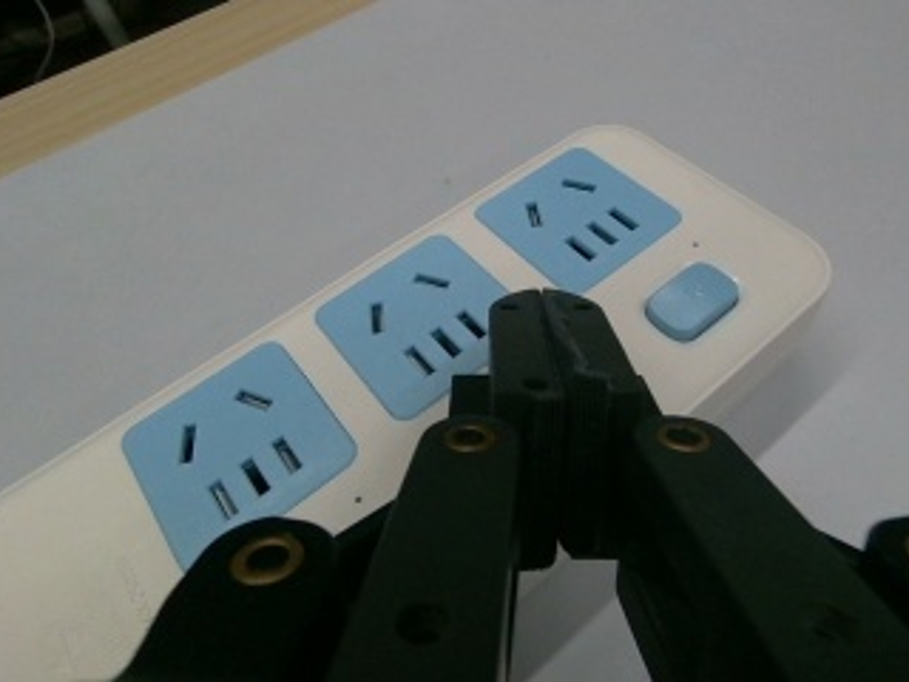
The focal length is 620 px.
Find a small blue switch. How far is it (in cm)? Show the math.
Pixel: (691, 302)
Opposite edges: (671, 281), (713, 323)
Size in pixels = sqrt((713 - 671)^2 + (323 - 281)^2) = 59 px
Actual size: about 1.2 cm
Distance from the camera = focal length * actual size / size in pixels = 620 * 1.2 / 59 = 12.6 cm
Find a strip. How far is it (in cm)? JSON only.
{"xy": [393, 373], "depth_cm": 11.6}
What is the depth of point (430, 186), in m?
0.19
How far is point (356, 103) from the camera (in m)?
0.21
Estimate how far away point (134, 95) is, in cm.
26.2
